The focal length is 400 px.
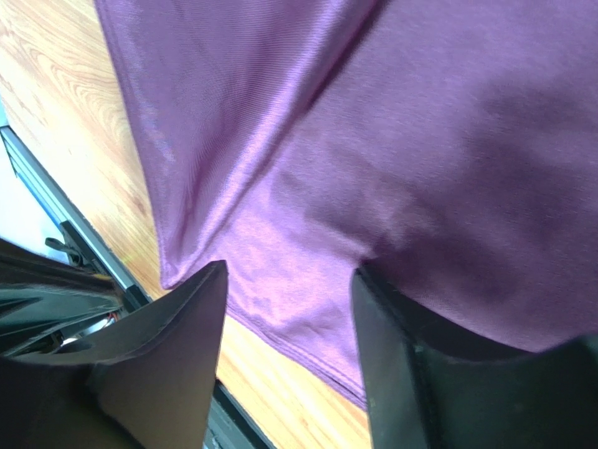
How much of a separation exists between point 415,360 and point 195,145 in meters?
0.153

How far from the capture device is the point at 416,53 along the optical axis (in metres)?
0.105

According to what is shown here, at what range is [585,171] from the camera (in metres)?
0.089

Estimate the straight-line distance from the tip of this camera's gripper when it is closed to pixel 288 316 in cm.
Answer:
5.7

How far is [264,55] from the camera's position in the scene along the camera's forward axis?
140mm

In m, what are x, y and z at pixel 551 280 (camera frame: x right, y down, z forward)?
(0.065, 0.014, 0.105)

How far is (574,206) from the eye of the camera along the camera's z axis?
9.4 centimetres

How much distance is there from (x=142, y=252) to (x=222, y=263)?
0.214 meters

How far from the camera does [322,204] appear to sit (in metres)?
0.151

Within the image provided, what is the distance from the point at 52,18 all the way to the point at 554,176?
1.036 feet

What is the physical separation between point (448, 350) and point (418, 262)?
0.067 meters

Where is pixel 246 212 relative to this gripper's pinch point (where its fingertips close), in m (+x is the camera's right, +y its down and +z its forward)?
(-0.021, -0.022, 0.039)

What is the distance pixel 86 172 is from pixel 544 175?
1.192 feet

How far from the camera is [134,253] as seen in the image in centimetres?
35.4

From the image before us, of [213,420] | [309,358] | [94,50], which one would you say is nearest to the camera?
[309,358]

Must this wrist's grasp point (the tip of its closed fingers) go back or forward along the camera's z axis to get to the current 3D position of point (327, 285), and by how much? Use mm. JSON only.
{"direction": "forward", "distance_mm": 20}

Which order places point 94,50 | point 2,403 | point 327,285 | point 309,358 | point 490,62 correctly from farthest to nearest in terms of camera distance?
point 94,50 > point 309,358 > point 327,285 > point 490,62 > point 2,403

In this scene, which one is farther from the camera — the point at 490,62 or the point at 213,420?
the point at 213,420

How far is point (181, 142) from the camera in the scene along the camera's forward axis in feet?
0.665

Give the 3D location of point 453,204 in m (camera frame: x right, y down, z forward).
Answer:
(0.044, -0.006, 0.115)

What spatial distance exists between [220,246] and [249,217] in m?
0.036

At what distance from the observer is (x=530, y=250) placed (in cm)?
10.5

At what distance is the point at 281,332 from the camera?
210 millimetres

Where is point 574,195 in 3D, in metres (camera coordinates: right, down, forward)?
(0.063, -0.007, 0.093)

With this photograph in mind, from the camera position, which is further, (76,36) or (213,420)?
(213,420)

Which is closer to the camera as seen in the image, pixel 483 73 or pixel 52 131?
pixel 483 73

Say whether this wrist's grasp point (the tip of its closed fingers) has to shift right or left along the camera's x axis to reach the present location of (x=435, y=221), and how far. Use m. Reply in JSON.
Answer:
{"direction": "right", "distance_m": 0.045}
